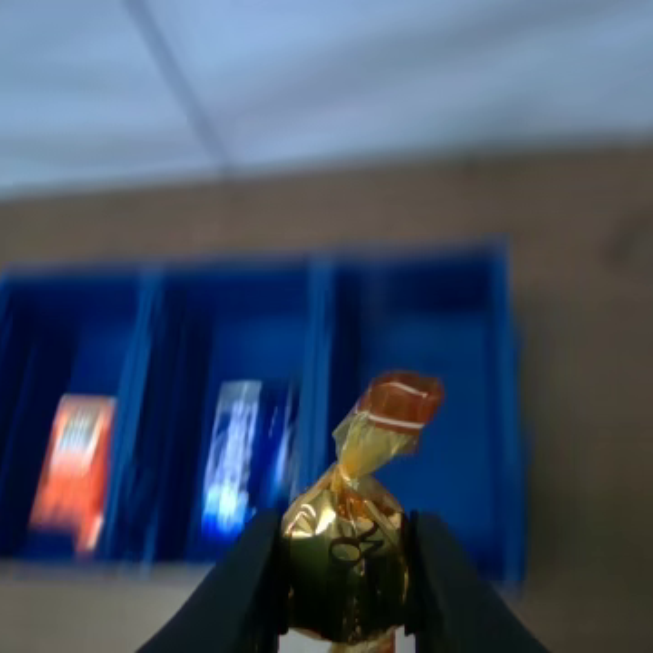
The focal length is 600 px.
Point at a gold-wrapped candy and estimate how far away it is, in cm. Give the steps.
Location: (343, 523)
Edges: (296, 499), (404, 517)
Span in pixels = √((404 - 296)² + (517 - 499)²) = 109 px
Real span ≈ 1.6 cm
Distance = focal length × real span / span in pixels = 600 × 1.6 / 109 = 8.8 cm
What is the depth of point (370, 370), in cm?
37.6
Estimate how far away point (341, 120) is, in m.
0.38
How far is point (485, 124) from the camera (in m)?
0.39
